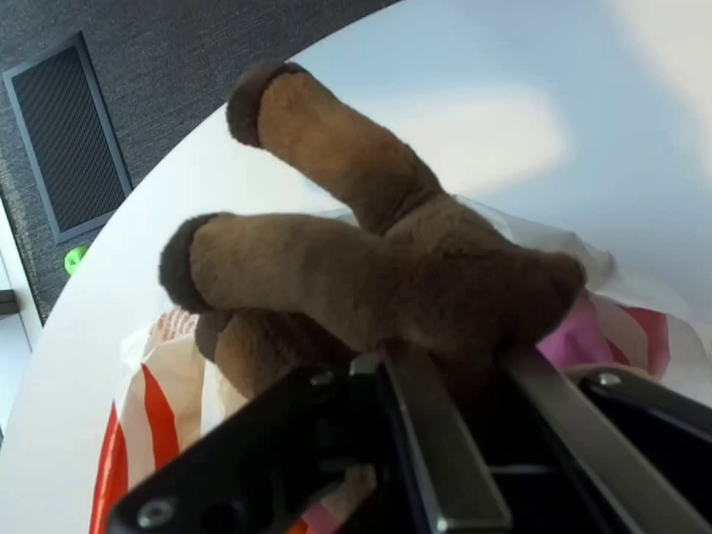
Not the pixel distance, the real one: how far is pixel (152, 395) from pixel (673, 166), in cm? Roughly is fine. 33 cm.
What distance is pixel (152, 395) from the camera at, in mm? 315 mm.
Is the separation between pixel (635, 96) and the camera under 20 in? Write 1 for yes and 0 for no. 1
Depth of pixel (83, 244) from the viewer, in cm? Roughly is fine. 131 cm.
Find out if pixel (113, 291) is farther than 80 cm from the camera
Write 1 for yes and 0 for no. 0
